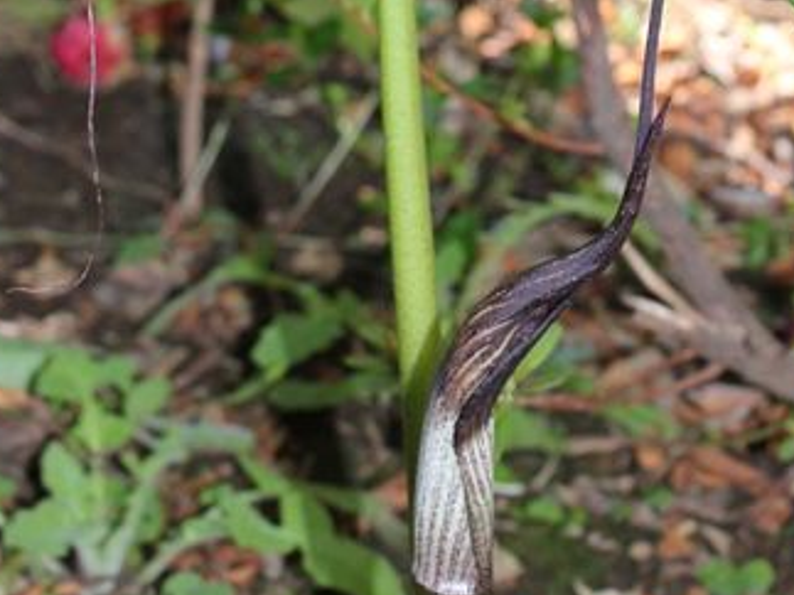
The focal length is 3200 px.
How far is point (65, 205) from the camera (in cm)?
162.8
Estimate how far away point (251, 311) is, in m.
1.497
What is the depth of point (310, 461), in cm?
134.4
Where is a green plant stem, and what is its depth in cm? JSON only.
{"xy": [401, 109], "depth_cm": 82.9}
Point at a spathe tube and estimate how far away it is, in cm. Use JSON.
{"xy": [478, 392], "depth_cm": 78.7}
